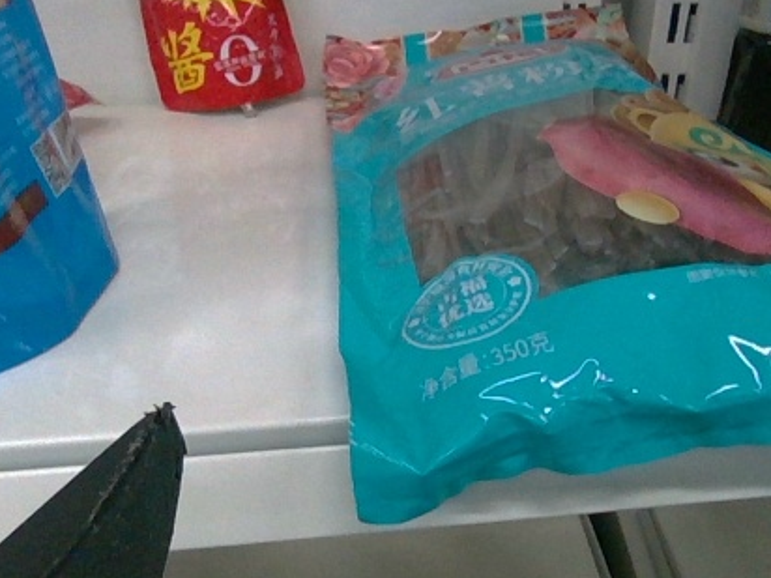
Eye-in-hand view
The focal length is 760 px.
In this wrist-cam shot, is the teal packet at 594,287 right of the fingers? (yes/no)
Answer:
yes
How far does the teal packet at 594,287 lie from the point of view of this shot? Measure in centimeters. A rough figure will do. Spell it out.
Answer:
twenty-two centimetres
